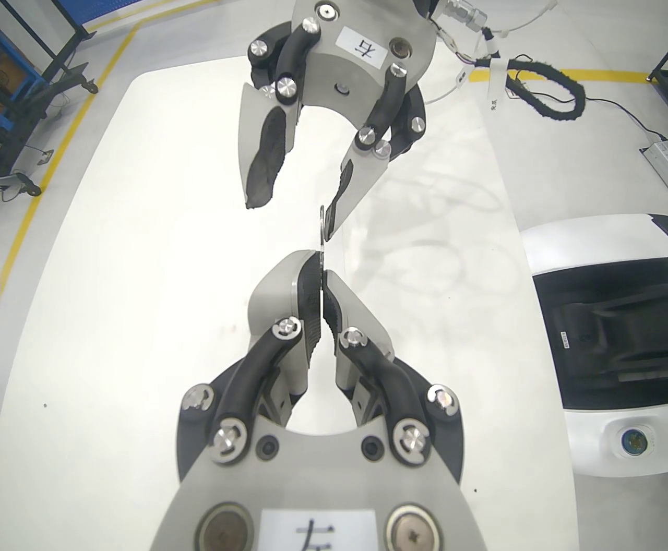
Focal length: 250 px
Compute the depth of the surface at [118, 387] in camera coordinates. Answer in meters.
0.248 meters
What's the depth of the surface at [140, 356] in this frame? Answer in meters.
0.257 meters
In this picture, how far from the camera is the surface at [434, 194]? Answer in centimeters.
29.2 centimeters
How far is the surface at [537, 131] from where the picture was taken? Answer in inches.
43.5 inches
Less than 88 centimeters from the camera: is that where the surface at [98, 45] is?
no
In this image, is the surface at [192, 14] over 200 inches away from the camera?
no
